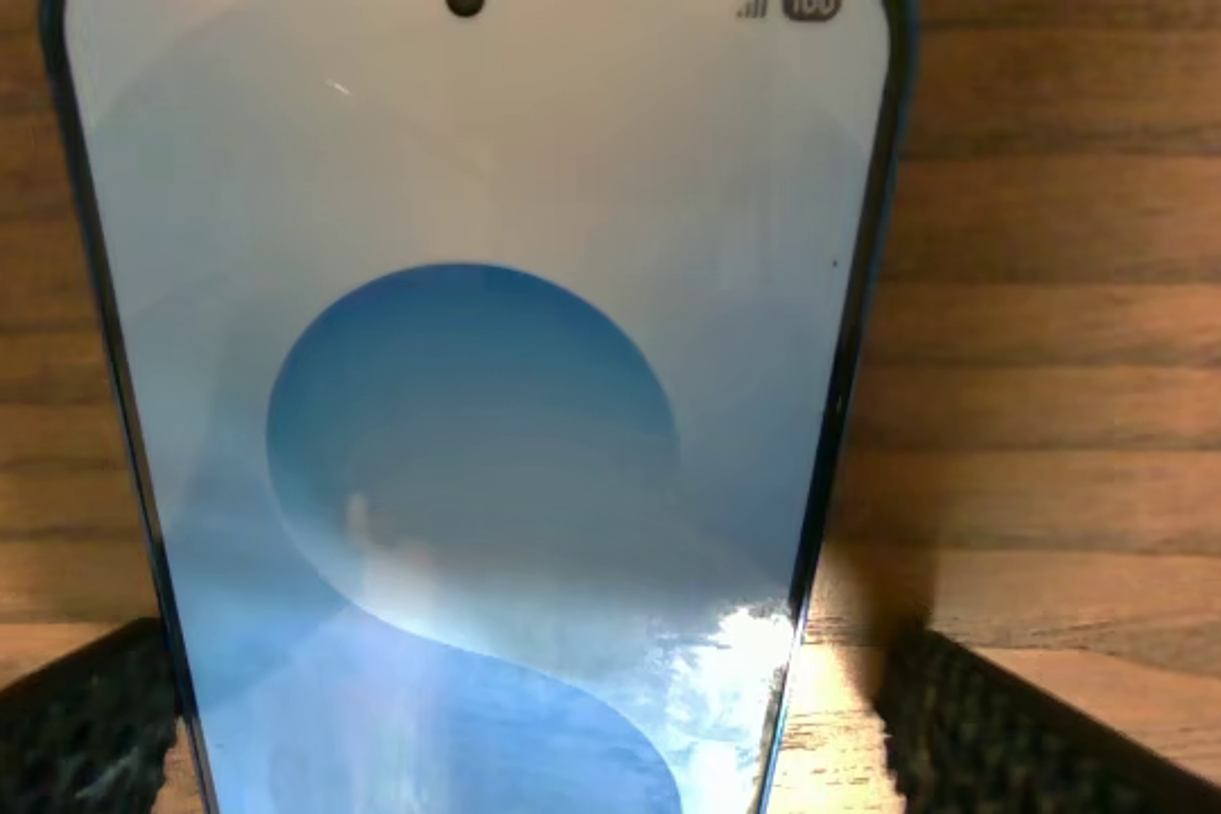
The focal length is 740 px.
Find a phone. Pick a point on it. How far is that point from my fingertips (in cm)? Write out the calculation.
Where the fingertips would meet: pixel (534, 667), depth ≈ 9.5 cm
Phone: pixel (482, 224), depth ≈ 6.8 cm
Forward = object depth − fingertip depth = 6.8 − 9.5 = -2.7 cm
Right of the fingertips ≈ -0.5 cm
Down from the fingertips ≈ -5.1 cm
Total distance = √(forward² + right² + down²) = √((-2.7)² + (-0.5)² + (-5.1)²) = 5.8 cm
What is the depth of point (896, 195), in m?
0.07
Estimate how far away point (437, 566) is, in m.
0.08
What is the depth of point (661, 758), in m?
0.10
